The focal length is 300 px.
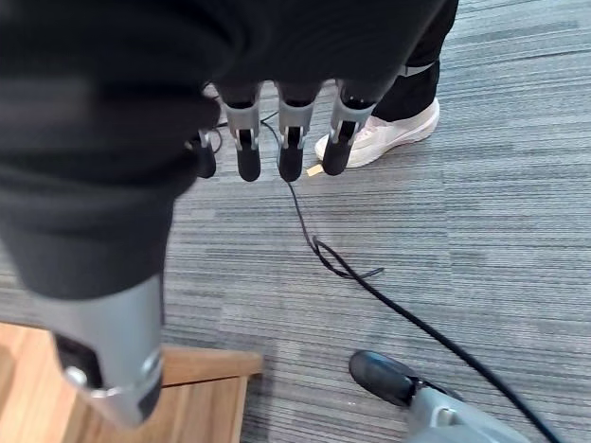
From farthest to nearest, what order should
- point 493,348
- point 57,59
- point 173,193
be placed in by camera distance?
point 493,348 → point 173,193 → point 57,59

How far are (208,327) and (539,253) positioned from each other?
28.90 inches

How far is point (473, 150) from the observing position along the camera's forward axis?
730mm

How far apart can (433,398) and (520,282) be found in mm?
340

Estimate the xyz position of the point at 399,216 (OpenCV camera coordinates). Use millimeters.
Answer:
(242, -11, 702)

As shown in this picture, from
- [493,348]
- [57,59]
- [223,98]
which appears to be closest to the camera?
[57,59]

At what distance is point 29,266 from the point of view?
2.38 inches

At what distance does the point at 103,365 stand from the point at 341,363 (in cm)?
60.7

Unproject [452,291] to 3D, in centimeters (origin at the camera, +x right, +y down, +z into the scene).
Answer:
(32.0, 14.3, 60.8)

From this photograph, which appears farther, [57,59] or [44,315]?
[44,315]

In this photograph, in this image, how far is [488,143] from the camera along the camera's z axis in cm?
72.7

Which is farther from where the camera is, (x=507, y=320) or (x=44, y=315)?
(x=507, y=320)

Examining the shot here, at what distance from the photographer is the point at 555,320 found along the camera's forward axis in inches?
21.59

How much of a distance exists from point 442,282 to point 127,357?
653 mm

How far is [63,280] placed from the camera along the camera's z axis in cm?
6.1

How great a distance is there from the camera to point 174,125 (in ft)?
0.19

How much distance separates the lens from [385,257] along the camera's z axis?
668 millimetres

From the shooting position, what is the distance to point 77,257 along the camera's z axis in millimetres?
59

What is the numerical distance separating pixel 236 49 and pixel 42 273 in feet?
0.20

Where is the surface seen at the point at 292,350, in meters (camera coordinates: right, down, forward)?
(-0.007, 0.286, 0.638)

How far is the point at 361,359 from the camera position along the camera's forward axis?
55.7cm

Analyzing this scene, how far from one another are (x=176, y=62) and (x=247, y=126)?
4.79 inches

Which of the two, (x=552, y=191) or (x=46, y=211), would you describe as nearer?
(x=46, y=211)
